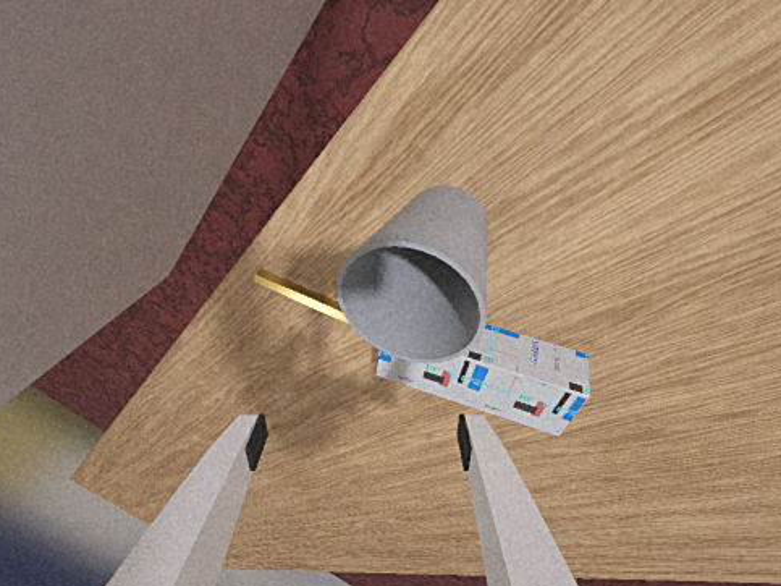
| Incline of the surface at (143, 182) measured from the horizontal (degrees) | 90 deg |
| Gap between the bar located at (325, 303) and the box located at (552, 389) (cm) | 1.8 cm |
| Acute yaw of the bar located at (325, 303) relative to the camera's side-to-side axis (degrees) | 15 deg |
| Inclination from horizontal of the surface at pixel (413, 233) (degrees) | 83 deg |
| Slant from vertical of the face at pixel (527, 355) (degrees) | 0 deg |
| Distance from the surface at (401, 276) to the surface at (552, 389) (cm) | 13.7 cm |
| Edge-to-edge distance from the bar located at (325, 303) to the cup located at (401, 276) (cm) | 8.8 cm |
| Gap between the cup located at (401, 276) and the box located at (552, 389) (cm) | 4.3 cm |
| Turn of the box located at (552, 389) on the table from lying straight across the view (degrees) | 6 deg |
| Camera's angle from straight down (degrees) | 43 deg |
